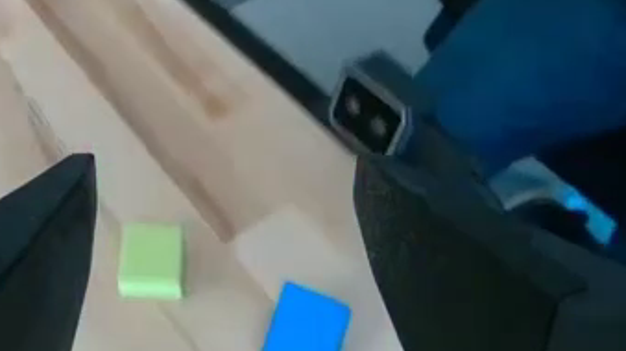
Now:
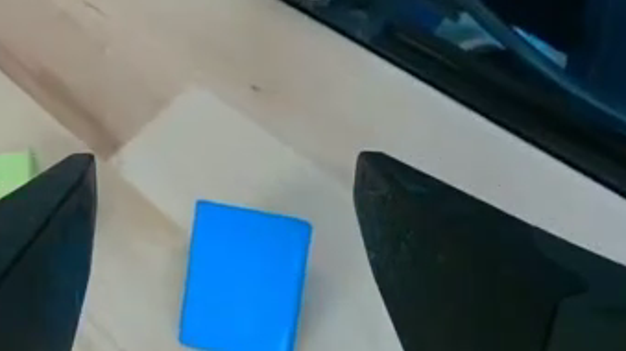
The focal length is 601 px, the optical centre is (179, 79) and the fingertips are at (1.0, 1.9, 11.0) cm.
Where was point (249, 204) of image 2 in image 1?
[317, 289]
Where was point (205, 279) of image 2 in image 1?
[283, 330]
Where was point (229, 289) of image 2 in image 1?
[296, 338]
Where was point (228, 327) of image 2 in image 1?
out of view
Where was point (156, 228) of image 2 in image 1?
[254, 294]
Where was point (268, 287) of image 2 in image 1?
[320, 342]
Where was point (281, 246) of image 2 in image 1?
[331, 318]
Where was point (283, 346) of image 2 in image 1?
out of view
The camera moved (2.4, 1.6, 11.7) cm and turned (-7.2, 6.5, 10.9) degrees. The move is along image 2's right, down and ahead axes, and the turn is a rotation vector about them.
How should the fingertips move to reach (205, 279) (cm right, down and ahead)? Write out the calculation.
In image 1: (283, 330)
Lens distortion: small
Corrected for the turn = (283, 330) rotated by (7.2, -6.5, -10.9) degrees = (247, 226)
Parallax in y = 226 - 279 = -53 px
Pixels from centre = 226 - 79 = 147 px
Depth = (focal length * move down - pixels from centre * move ahead) / parallax = (601 * 1.6 - 147 * 11.7) / (-53) = (961.6 - 1719.9) / (-53) = -758.3 / (-53) = 14.3 cm
Right of the camera = (x - centre x) * depth / focal length = (205 - 179) * 14.3 / 601 = 0.6 cm
Down from the camera = (y - centre y) * depth / focal length = (279 - 79) * 14.3 / 601 = 4.8 cm
Offset = (right, down, depth) - fingertips = (0.6, 4.8, 14.3) - (1.0, 1.9, 11.0) = (-0.4, 2.9, 3.3) cm
Between the fingers? no
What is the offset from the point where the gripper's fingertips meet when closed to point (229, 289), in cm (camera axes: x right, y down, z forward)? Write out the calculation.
In image 1: (296, 338)
Lens distortion: small
Corrected for the turn = (296, 338) rotated by (7.2, -6.5, -10.9) degrees = (260, 231)
Parallax in y = 231 - 289 = -58 px
Pixels from centre = 231 - 79 = 152 px
Depth = (focal length * move down - pixels from centre * move ahead) / parallax = (601 * 1.6 - 152 * 11.7) / (-58) = (961.6 - 1778.4) / (-58) = -816.8 / (-58) = 14.1 cm
Right of the camera = (x - centre x) * depth / focal length = (229 - 179) * 14.1 / 601 = 1.2 cm
Down from the camera = (y - centre y) * depth / focal length = (289 - 79) * 14.1 / 601 = 4.9 cm
Offset = (right, down, depth) - fingertips = (1.2, 4.9, 14.1) - (1.0, 1.9, 11.0) = (0.2, 3.0, 3.1) cm
Between the fingers? no
